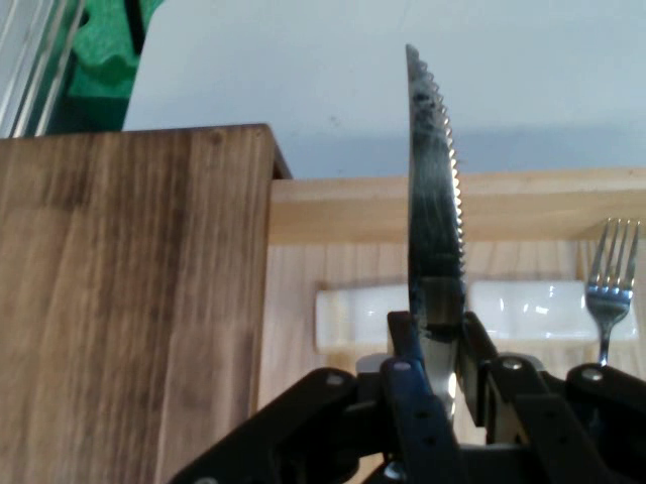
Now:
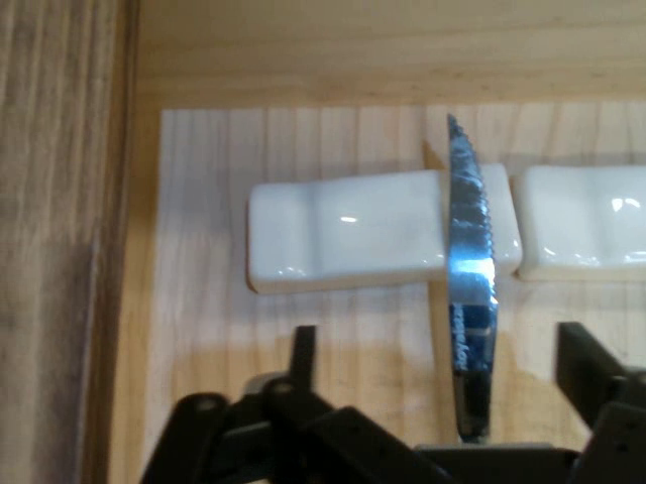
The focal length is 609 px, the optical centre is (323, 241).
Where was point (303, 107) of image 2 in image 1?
[346, 244]
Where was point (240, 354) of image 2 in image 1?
hidden
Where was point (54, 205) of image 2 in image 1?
[236, 314]
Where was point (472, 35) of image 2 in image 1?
hidden
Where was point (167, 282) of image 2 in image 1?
[269, 347]
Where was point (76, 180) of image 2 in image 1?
[245, 303]
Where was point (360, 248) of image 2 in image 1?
[378, 329]
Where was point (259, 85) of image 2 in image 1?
[322, 236]
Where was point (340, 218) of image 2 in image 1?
[366, 311]
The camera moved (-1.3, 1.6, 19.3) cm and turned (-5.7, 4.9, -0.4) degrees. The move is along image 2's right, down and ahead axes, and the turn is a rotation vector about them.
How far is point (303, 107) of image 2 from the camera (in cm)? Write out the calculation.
Same point in image 1: (346, 244)
Lens distortion: small
Corrected for the turn = (346, 244) rotated by (5.7, -4.9, 0.4) degrees = (294, 183)
Shift in y = 183 − 107 = 76 px
Pixels from centre = 183 − 241 = -58 px
Depth = (focal length × move down − pixels from centre × move ahead) ÷ shift = (609 × 1.6 − (-58) × 19.3) ÷ 76 = (974.4 − (-1119.4)) ÷ 76 = 2093.8 ÷ 76 = 27.6 cm
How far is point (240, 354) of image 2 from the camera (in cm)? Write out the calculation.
Same point in image 1: hidden, so can't triangulate
Depth ≈ 25.1 cm
